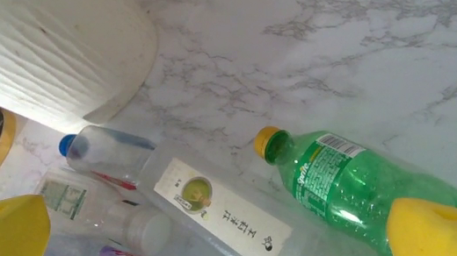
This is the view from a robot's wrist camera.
Q: Would a gripper entering from the left border of the photo reach the blue cap at (67,140) sooner than one entering from the right border?
A: yes
Q: Which side of the blue cap at (67,140) would I tap, left or right as seen in the image, to move it farther from the yellow cap at (267,131)?
A: right
Q: If each object's y is its pixel distance from the top edge of the image, which is farther from zero, the green bottle at (340,180) or the yellow cap at (267,131)?
A: the green bottle
Q: If you stood where the camera is, facing the same way, which way, left or right, would you turn your head to look straight at the green bottle at (340,180)?
A: right
Q: After swapping the green bottle at (340,180) with the yellow cap at (267,131), is the green bottle at (340,180) on the right or left side of the yellow cap at (267,131), as seen by the camera?
A: left
Q: Would `dist(the green bottle at (340,180)) < dist(the blue cap at (67,140))` evaluate to true, with dist measured from the camera?
A: yes
